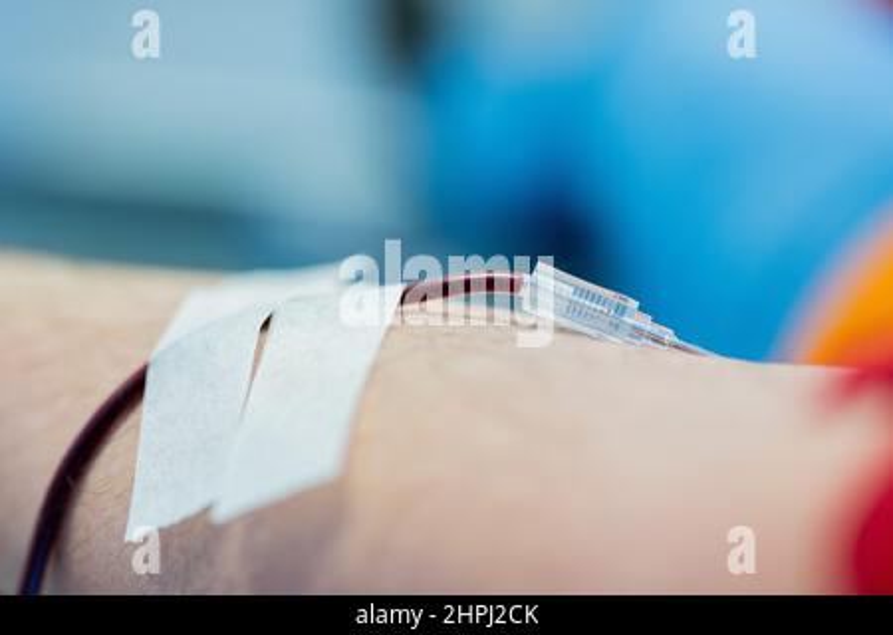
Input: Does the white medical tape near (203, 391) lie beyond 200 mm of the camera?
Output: Yes
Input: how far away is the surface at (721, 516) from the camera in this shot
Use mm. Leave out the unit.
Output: 261
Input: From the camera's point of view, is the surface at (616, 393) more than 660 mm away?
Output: No
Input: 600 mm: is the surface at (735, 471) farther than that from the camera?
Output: No
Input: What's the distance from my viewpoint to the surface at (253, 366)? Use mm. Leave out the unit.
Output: 304
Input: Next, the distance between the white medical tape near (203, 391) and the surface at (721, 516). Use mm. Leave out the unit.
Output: 109
